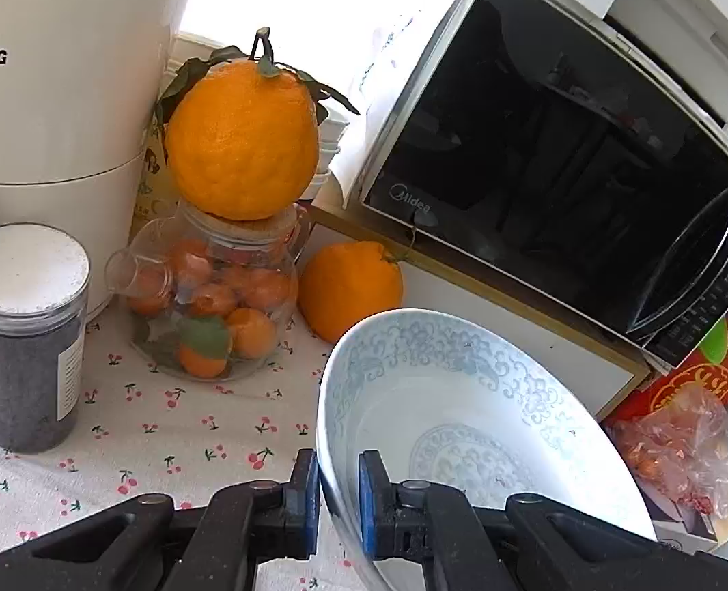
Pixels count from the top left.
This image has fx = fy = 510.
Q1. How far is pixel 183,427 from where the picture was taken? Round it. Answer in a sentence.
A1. Its depth is about 32 centimetres.

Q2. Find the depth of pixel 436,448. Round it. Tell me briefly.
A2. Close to 19 centimetres.

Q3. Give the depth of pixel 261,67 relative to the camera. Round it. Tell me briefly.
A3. About 26 centimetres from the camera.

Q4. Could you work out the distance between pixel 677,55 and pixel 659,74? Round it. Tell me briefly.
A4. Straight line: 9 centimetres.

